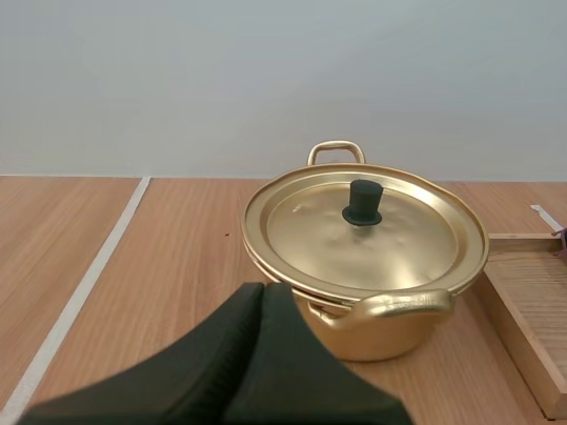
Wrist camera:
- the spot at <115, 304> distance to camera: 318 millimetres
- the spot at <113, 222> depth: 410 millimetres
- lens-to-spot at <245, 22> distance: 400 millimetres
